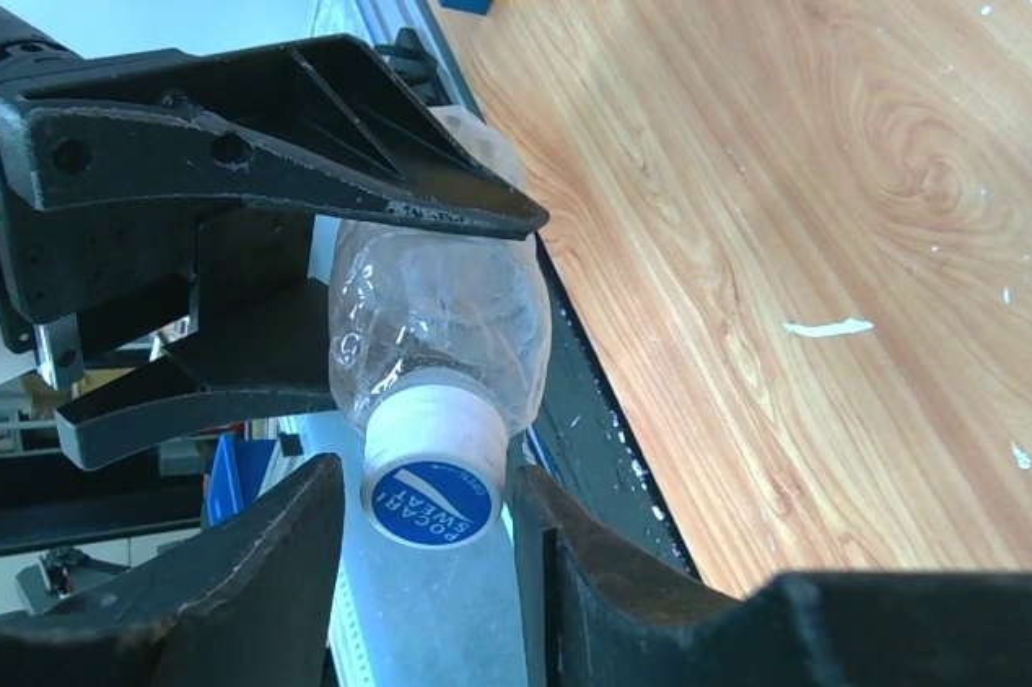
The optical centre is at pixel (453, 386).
[request] Using a camera-centered coordinate system with x right, y down, z forward, where is the bottle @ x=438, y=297, in cm?
[reply] (-0.4, -2.2, 16.8)
